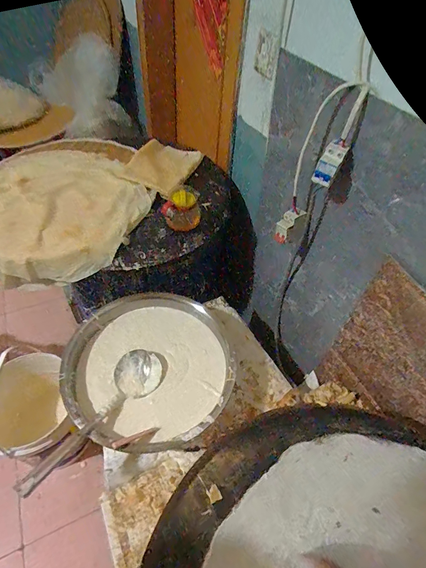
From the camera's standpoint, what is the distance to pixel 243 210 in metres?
1.003

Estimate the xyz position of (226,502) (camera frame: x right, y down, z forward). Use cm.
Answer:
(1.7, 29.0, 43.2)

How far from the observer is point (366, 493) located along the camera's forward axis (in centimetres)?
44.5

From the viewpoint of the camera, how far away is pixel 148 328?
837mm

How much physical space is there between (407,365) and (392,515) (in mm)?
303

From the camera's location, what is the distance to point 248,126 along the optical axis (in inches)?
38.13

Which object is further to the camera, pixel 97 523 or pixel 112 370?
pixel 97 523

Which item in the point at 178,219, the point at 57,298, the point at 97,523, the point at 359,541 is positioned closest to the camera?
the point at 359,541

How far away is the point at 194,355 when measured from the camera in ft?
2.620

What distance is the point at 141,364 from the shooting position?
2.554 feet

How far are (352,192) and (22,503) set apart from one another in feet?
4.587

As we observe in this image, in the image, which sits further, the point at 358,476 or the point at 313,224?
the point at 313,224

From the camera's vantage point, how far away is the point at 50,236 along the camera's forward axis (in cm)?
82.3

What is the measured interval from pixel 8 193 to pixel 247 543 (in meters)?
1.014

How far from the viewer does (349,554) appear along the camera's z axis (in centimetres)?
40.1

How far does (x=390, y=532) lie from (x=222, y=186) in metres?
0.818

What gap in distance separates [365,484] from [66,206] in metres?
0.888

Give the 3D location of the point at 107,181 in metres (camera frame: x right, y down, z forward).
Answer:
(-0.309, -0.298, 0.948)

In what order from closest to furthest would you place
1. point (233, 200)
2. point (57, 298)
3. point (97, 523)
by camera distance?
1. point (233, 200)
2. point (97, 523)
3. point (57, 298)

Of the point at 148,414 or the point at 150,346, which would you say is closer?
the point at 148,414

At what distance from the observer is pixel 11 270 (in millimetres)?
847

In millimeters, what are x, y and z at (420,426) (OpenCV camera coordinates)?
(422, 288, 660)

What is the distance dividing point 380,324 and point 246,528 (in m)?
0.465
